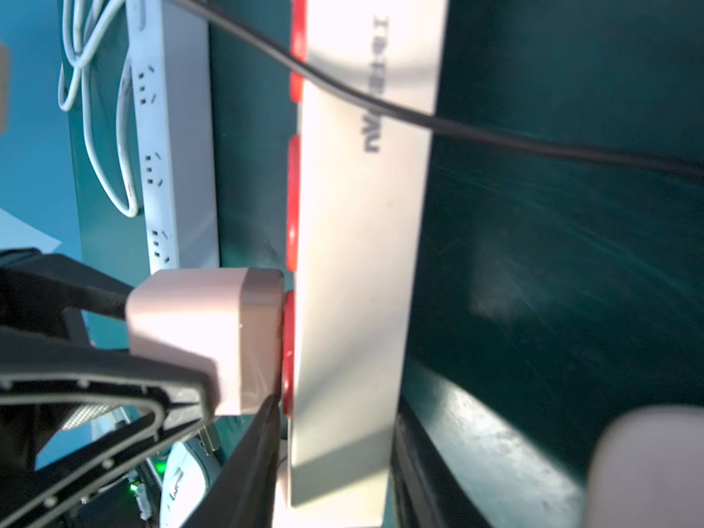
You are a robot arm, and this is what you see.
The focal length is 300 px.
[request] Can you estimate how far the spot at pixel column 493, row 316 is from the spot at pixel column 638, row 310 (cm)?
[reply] 3.1
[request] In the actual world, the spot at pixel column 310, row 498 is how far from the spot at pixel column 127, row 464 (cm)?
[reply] 6.0
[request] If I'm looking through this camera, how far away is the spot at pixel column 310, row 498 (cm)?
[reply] 8.5
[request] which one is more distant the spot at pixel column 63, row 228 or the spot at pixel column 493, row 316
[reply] spot at pixel column 63, row 228
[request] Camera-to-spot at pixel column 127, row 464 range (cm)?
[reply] 9.0
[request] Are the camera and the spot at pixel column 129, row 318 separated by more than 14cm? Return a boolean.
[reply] False
